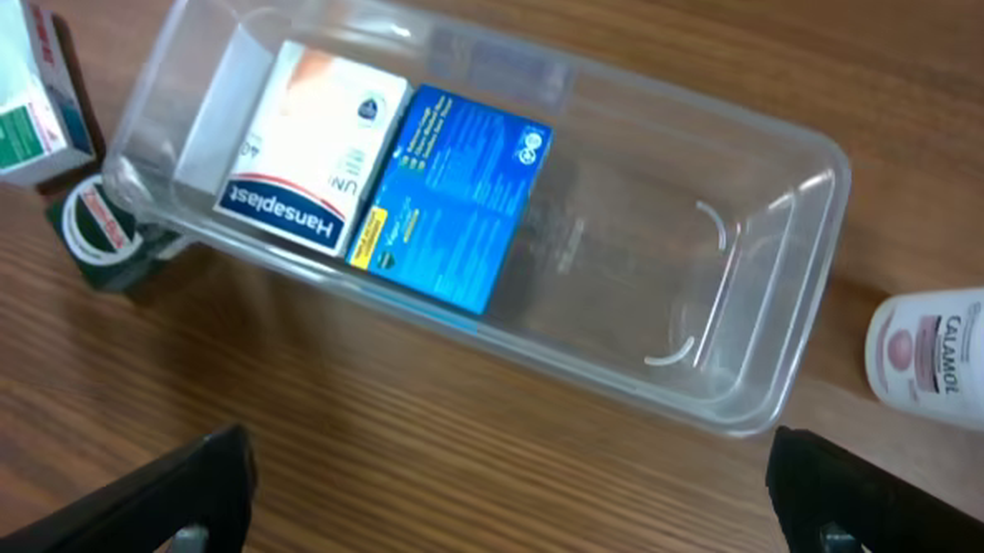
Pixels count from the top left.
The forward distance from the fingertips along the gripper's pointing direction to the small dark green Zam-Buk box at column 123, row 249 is 0.214 m.
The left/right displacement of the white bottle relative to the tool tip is 0.184 m to the right.
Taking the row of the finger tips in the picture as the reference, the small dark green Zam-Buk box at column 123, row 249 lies above it.
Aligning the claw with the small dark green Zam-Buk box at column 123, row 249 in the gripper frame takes 0.240 m to the left and 0.058 m down.
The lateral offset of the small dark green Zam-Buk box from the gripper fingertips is 0.240 m to the left.
